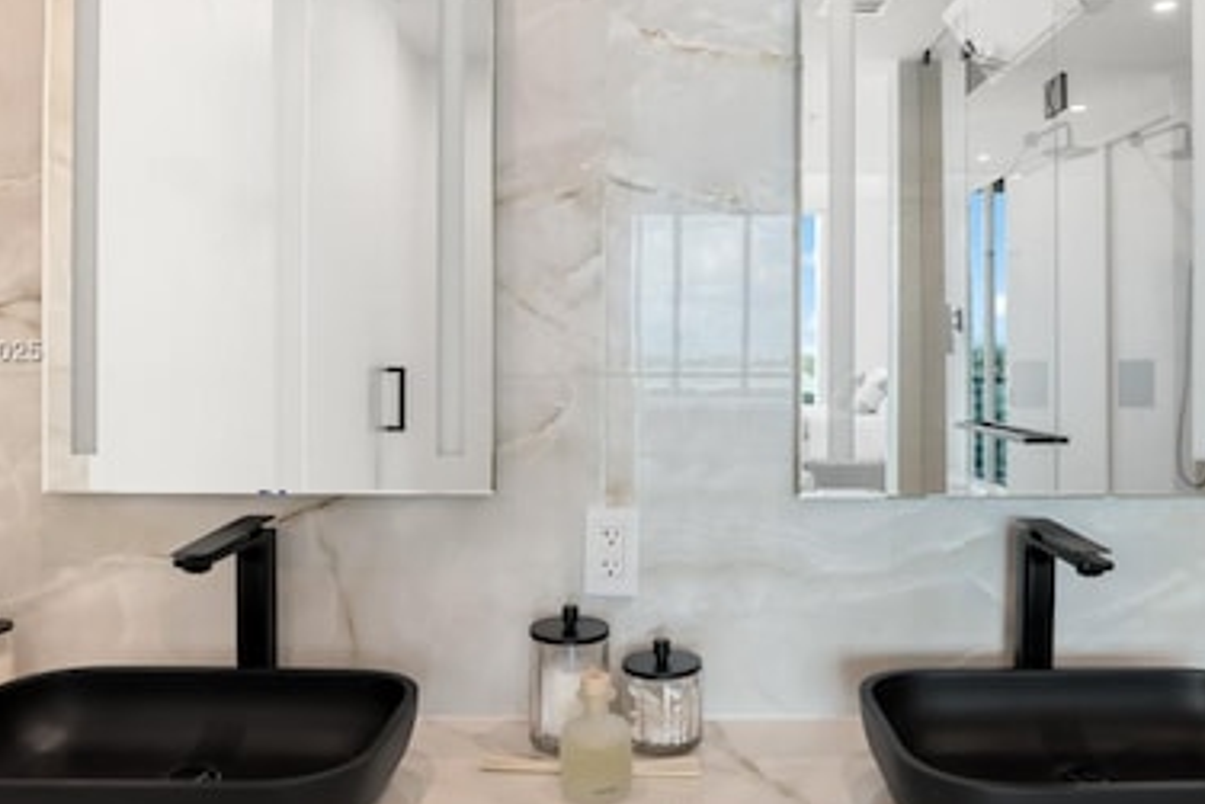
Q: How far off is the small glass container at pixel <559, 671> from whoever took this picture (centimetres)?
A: I'd estimate 102.8 centimetres.
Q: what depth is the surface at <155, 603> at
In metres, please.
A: That's 1.113 metres.
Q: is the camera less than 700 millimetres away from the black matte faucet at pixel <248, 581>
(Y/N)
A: N
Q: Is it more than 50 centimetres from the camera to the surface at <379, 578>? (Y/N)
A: Y
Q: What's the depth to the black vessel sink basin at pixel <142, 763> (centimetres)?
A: The depth is 103.7 centimetres.
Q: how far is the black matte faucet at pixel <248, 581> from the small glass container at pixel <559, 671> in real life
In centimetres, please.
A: Close to 31.6 centimetres.
